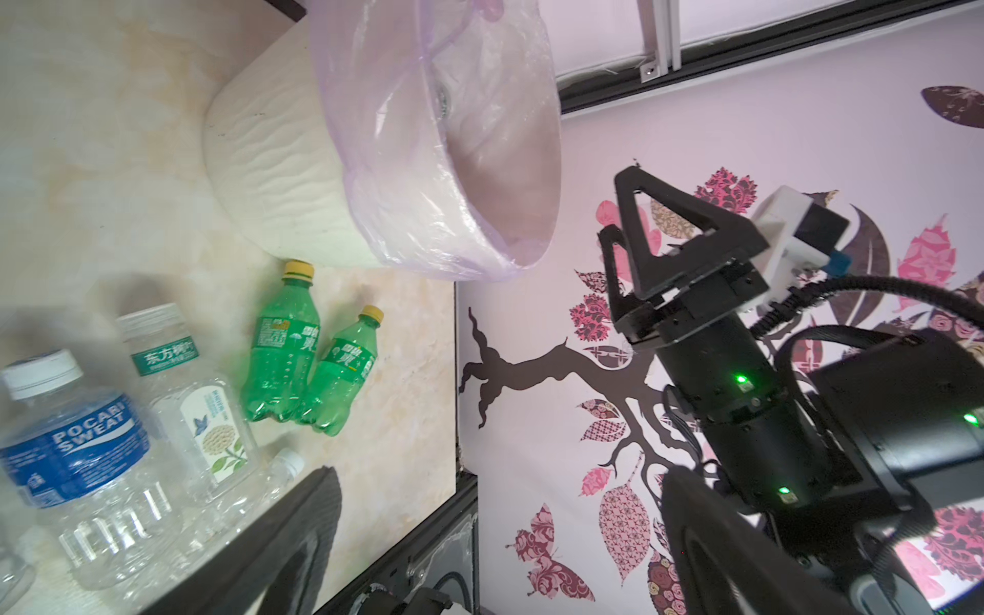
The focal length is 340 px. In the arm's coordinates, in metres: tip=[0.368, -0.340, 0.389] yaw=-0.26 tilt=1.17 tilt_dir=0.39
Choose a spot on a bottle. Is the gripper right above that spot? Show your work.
Bottle: pixel (343, 368)
Spot straight below the gripper: (89, 400)
Gap right in the image ≈ 0.205 m
Gap up in the image ≈ 0.007 m
Image right, in the arm's axes = (cos(yaw), sin(yaw)) = (cos(-0.26), sin(-0.26)) = (0.966, -0.257)
Image up, in the arm's axes = (-sin(yaw), cos(yaw)) = (0.257, 0.966)
Move = gap right × image right + gap up × image up = 0.205 × (0.966, -0.257) + 0.007 × (0.257, 0.966) = (0.200, -0.046) m
New position = tip + move = (0.368, -0.340) + (0.200, -0.046) = (0.568, -0.386) m
Distance to move = √(0.200² + (-0.046)²) = 0.205 m
Lined up (within 0.02 m)? 0.205 ≥ 0.02, so no
